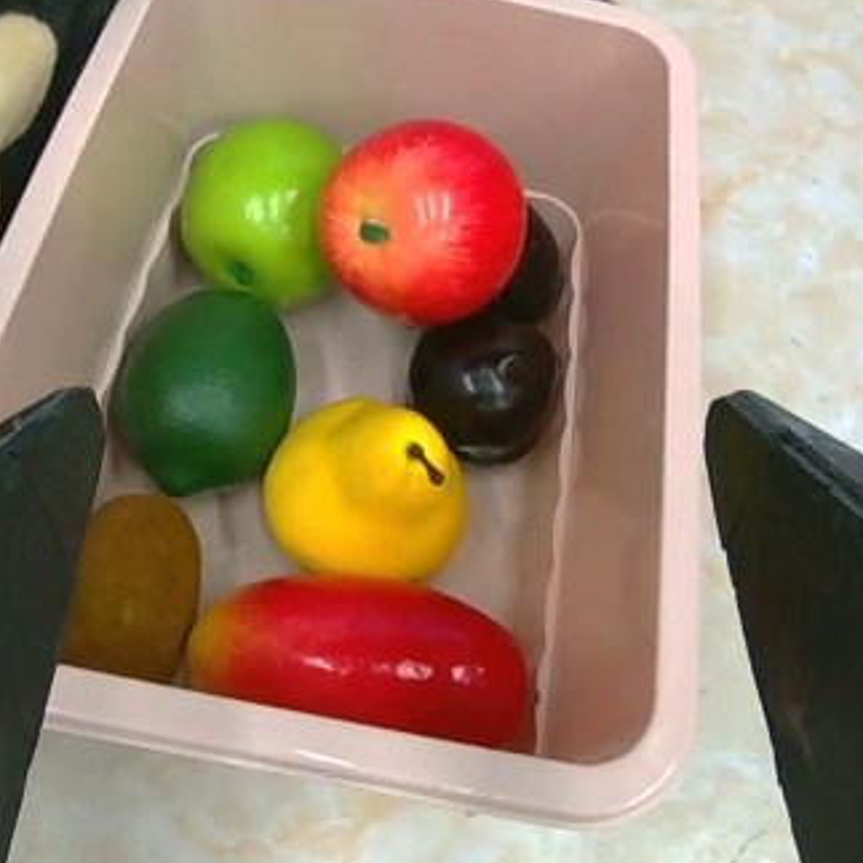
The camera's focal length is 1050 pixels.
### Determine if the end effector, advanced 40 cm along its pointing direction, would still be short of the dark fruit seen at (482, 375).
No.

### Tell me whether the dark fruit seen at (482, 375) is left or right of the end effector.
right

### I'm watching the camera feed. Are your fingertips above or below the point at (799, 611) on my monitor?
Above.

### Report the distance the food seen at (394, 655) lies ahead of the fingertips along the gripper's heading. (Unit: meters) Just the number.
0.041

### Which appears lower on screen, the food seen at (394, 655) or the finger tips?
The food seen at (394, 655).

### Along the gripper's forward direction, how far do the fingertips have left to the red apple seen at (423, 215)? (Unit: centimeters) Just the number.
18.0

